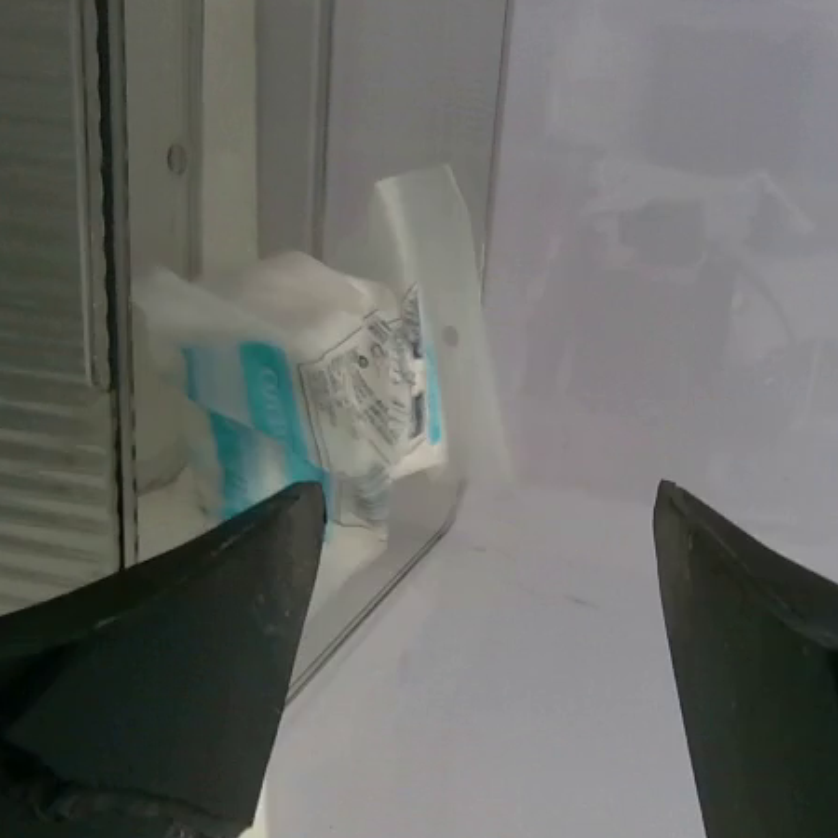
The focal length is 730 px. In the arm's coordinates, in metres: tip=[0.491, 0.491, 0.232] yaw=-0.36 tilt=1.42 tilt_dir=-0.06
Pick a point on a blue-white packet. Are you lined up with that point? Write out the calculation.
Blue-white packet: at (308, 406)
Where the gripper would land if lowered straight down: (262, 466)
Offset right in the picture ≈ 0.015 m
Offset up in the picture ≈ 0.007 m
Picture right, in the arm's axes = (cos(yaw), sin(yaw)) = (cos(-0.36), sin(-0.36)) = (0.936, -0.352)
Picture up, in the arm's axes = (-sin(yaw), cos(yaw)) = (0.352, 0.936)
Move = offset right × picture right + offset up × picture up = 0.015 × (0.936, -0.352) + 0.007 × (0.352, 0.936) = (0.017, 0.001) m
Goal = tip + move = (0.491, 0.491) + (0.017, 0.001) = (0.508, 0.492) m
Length of the move = √(0.017² + 0.001²) = 0.017 m
Lined up (within 0.02 m)? 0.017 < 0.02, so yes
